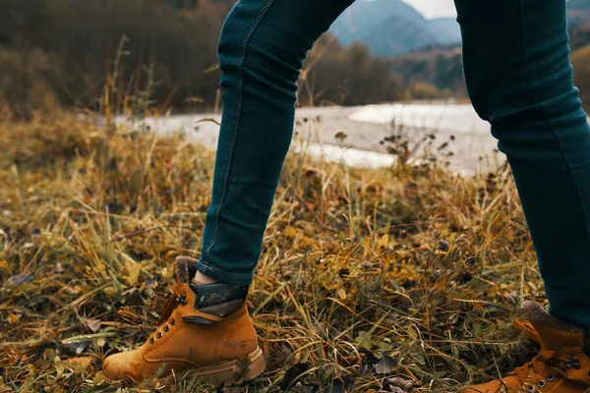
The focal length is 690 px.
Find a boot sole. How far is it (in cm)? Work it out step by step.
Pixel: (232, 370)
Edge pixels: (189, 374), (265, 364)
Size in the image = sqrt((265 - 189)^2 + (374 - 364)^2) = 77 px
True size: about 13.3 cm
Distance = focal length * true size / size in the image = 690 * 13.3 / 77 = 119.2 cm
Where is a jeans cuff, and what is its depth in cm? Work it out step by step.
Pixel: (222, 275)
Edge pixels: (197, 266), (251, 283)
Size in the image = sqrt((251 - 197)^2 + (283 - 266)^2) = 57 px
True size: about 9.2 cm
Distance = focal length * true size / size in the image = 690 * 9.2 / 57 = 111.4 cm
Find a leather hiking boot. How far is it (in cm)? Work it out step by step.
Pixel: (197, 337)
Edge pixels: (102, 370), (248, 317)
Size in the image = sqrt((248 - 102)^2 + (370 - 317)^2) = 155 px
True size: about 26.3 cm
Distance = focal length * true size / size in the image = 690 * 26.3 / 155 = 117.1 cm
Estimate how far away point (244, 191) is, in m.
1.094
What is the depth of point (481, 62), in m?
0.980
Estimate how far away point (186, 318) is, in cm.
114.5
